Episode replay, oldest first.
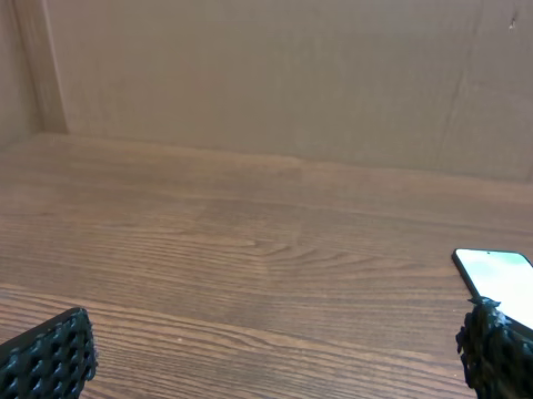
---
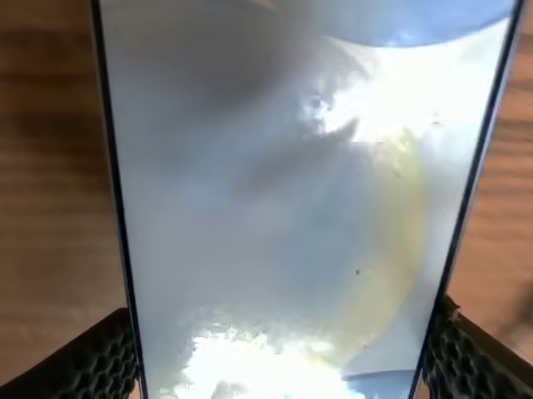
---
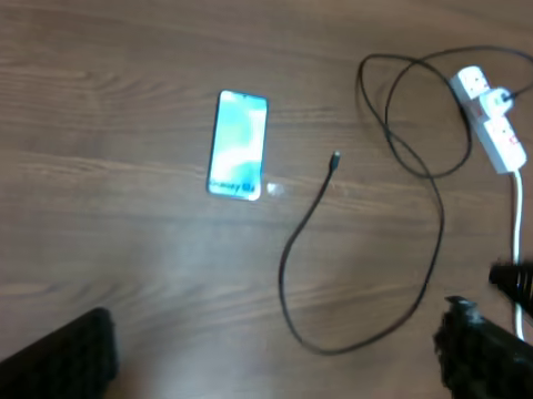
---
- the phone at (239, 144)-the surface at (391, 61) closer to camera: phone at (239, 144)
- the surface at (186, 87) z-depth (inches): 21
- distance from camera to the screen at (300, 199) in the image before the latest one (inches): 3
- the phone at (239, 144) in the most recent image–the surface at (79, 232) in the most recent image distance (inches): 10
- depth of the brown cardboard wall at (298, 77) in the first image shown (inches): 22
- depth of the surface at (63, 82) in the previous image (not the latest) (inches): 3
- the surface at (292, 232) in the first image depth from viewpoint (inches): 17
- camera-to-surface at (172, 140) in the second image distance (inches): 3
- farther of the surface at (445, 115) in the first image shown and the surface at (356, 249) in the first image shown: surface at (445, 115) in the first image shown
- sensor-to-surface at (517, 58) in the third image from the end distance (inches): 20
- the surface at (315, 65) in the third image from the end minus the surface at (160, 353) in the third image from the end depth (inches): 11
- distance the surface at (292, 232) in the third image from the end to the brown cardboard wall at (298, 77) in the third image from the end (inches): 10
